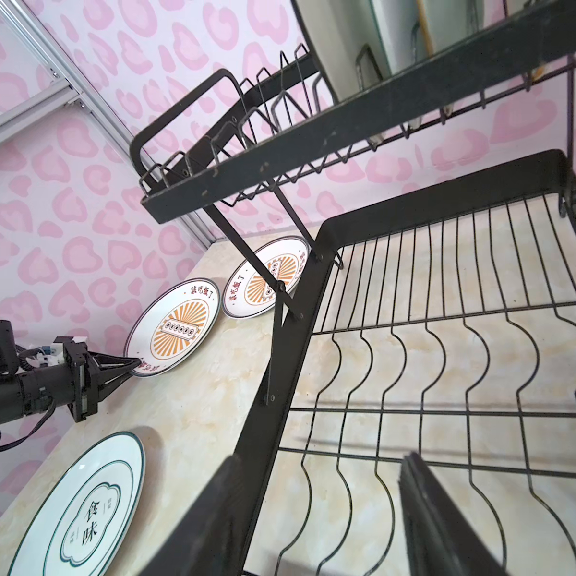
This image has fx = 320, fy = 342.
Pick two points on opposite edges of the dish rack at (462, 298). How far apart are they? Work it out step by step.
True size: about 14.2 cm
Edge pixels: (433, 57), (450, 550)
Size in pixels = sqrt((450 - 433)^2 + (550 - 57)^2) = 493 px
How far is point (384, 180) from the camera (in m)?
0.526
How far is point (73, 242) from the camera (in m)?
0.658
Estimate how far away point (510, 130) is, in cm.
39.7
